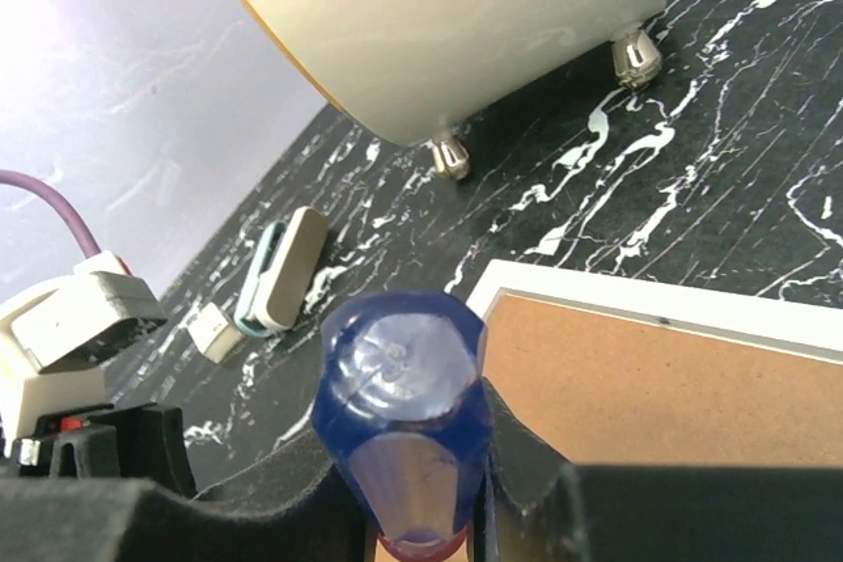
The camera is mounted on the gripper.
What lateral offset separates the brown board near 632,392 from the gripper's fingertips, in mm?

76 mm to the right

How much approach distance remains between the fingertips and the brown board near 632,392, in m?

0.034 m

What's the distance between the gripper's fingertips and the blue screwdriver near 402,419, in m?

0.075 m

